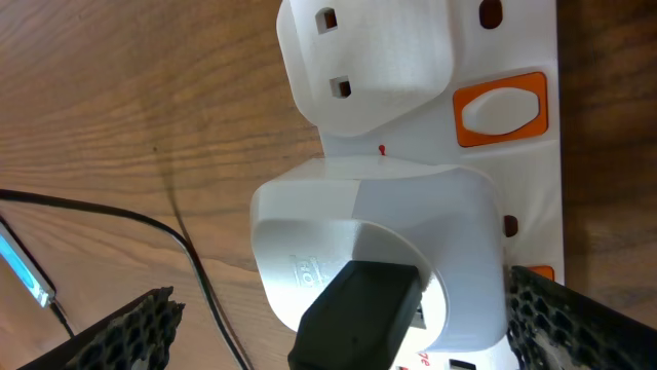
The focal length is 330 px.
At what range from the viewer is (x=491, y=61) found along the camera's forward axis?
7.9 centimetres

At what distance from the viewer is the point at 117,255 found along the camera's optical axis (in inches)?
10.98

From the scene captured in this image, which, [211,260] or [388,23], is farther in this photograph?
[211,260]

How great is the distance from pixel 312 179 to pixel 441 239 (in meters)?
0.035

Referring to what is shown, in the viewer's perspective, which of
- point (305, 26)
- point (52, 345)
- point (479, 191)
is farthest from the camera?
point (52, 345)

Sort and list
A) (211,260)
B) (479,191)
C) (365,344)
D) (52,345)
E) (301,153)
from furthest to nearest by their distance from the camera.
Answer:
(52,345)
(211,260)
(301,153)
(479,191)
(365,344)

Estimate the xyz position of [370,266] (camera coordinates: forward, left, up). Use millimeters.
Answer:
(72, -10, -18)

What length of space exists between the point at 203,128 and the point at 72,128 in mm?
137

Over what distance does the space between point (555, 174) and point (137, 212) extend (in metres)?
0.247

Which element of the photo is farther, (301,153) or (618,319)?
(301,153)

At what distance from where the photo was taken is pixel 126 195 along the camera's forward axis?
236mm

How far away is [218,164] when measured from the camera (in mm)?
178

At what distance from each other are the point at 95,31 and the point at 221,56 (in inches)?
3.73

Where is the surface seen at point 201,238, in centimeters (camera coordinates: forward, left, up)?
(21.0, 7.8, -3.5)

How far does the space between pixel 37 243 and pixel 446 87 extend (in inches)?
18.29

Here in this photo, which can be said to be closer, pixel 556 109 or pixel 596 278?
pixel 556 109

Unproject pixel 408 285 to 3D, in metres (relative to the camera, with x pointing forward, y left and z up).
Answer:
(0.064, -0.016, -0.020)

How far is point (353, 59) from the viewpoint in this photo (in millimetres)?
91

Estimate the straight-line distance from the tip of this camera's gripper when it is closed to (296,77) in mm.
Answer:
68

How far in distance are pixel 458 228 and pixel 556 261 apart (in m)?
0.050

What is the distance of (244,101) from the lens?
0.153 metres

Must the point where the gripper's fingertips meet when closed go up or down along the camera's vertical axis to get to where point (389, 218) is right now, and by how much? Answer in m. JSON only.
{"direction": "up", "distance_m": 0.027}

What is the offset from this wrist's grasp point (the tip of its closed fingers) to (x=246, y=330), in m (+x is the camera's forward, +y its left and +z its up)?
(0.129, 0.053, -0.064)

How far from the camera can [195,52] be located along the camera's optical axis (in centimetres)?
15.6

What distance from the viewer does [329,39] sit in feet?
0.305

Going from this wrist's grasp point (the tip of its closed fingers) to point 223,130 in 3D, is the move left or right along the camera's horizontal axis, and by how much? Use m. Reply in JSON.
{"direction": "left", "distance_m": 0.051}

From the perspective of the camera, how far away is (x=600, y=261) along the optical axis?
0.348 ft
